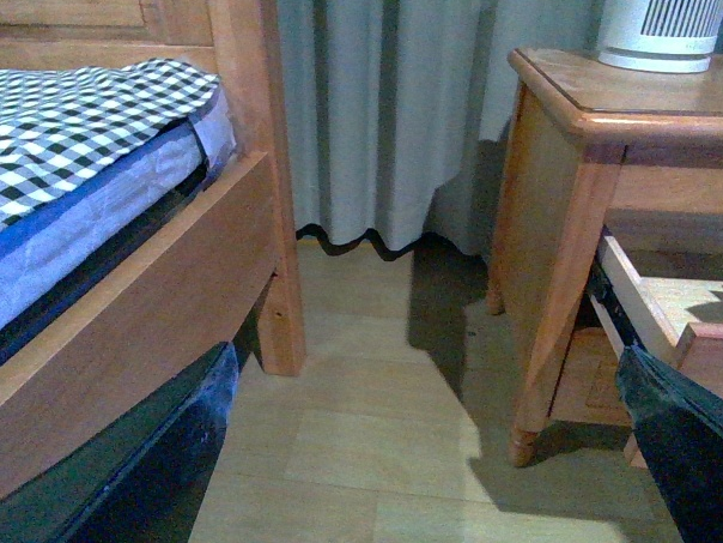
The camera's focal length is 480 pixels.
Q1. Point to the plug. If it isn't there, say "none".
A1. none

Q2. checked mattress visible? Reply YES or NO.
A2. YES

